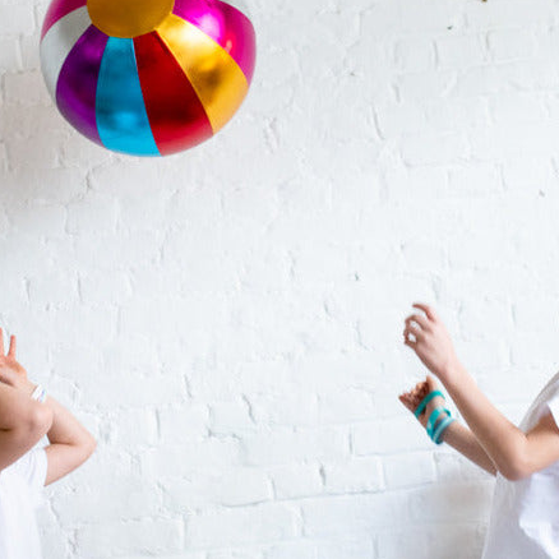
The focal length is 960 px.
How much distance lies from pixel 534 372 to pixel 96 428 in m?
0.86

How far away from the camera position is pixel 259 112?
1.89 meters

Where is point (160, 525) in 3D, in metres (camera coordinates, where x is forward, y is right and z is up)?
(1.83, -0.23, -0.47)

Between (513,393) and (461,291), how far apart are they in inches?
8.9

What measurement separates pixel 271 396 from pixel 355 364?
6.9 inches

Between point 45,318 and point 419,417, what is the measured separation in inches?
28.6

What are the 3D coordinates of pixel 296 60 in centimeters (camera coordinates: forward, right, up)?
(190, 3, 43)

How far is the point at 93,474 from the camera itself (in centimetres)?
182

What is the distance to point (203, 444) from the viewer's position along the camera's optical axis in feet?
6.05

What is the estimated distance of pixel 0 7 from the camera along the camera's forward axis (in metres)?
1.85

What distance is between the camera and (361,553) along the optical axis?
1872mm

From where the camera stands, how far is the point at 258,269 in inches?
73.6

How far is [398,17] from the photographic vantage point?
1923 mm

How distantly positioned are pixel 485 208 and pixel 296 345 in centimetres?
46

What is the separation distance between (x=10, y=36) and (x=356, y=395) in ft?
3.15

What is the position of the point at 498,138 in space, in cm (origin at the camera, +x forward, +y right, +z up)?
(193, 43, 28)

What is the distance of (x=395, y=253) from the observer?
190 centimetres

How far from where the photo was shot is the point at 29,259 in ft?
6.00
